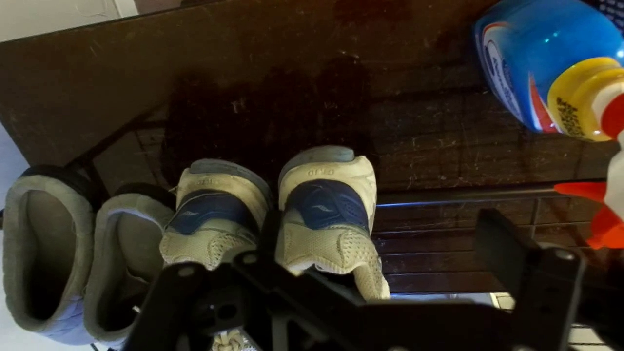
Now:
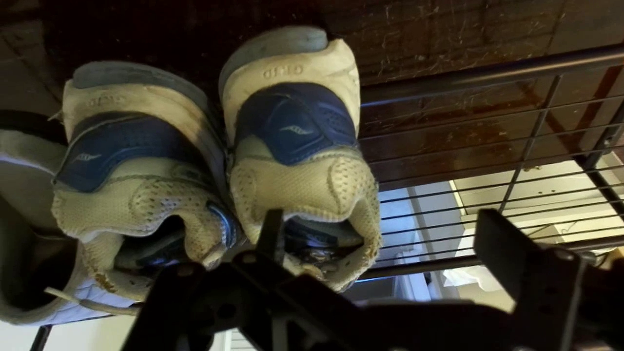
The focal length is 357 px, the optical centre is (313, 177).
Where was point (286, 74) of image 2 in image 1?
[322, 174]
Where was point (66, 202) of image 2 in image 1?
[172, 238]
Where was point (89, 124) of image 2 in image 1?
[194, 195]
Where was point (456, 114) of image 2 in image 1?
hidden
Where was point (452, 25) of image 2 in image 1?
[468, 155]
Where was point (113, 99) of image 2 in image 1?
[211, 181]
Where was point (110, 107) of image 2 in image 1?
[209, 186]
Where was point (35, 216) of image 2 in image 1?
[134, 260]
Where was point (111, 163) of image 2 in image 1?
[203, 218]
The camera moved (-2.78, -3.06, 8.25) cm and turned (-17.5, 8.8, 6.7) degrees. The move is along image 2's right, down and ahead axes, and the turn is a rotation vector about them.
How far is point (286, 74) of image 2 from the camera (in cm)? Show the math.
Match in image 1: (322, 174)
Lens distortion: small
Without the rotation = (322, 174) rotated by (17.5, -8.8, -6.7) degrees = (258, 63)
Parallax in x = 258 − 286 = -28 px
Pixels from centre = 258 − 313 = -55 px
Depth = (focal length × move right − pixels from centre × move ahead) / parallax = (357 × (-2.78) − (-55) × 8.25) / (-28) = (-992.46 − (-453.75)) / (-28) = -538.71 / (-28) = 19.2 cm
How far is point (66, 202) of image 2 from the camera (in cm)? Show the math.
Match in image 1: (172, 238)
Lens distortion: small
Without the rotation = (172, 238) rotated by (17.5, -8.8, -6.7) degrees = (108, 149)
Parallax in y = 149 − 202 = -53 px
Pixels from centre = 149 − 177 = -28 px
Depth = (focal length × move down − pixels from centre × move ahead) / parallax = (357 × (-3.06) − (-28) × 8.25) / (-53) = (-1092.42 − (-231)) / (-53) = -861.42 / (-53) = 16.3 cm
